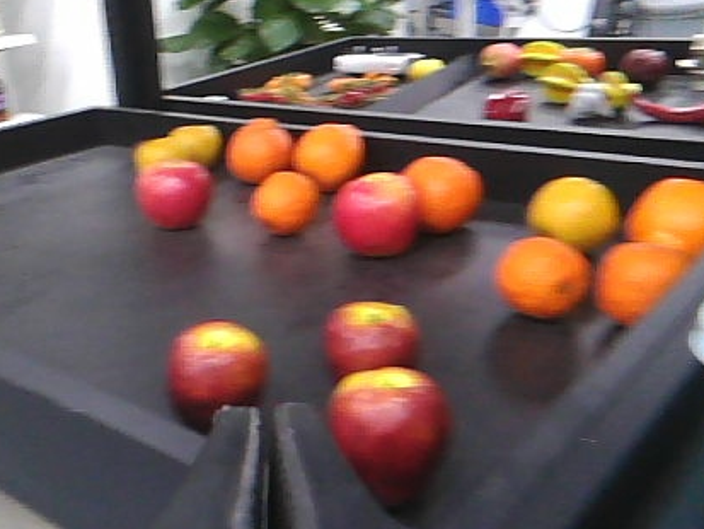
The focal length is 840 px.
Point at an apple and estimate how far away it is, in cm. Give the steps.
Location: (391, 420)
Edge pixels: (357, 372), (430, 475)
Apparent span = √((430 − 357)² + (475 − 372)²) = 126 px
Physical span ≈ 7.6 cm
Depth = focal length × physical span ÷ apparent span = 840 × 7.6 ÷ 126 = 50.7 cm
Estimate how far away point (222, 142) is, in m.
1.368
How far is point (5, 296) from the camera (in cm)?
92.3
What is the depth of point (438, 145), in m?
1.123
